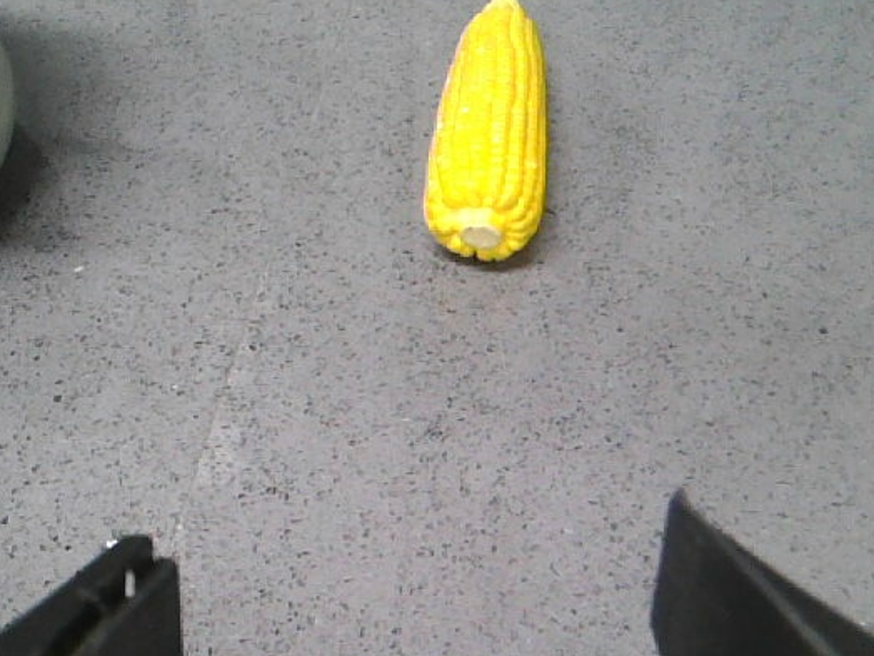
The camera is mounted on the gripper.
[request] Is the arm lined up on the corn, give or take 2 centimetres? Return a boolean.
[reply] false
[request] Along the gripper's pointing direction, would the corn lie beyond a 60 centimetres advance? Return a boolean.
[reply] false
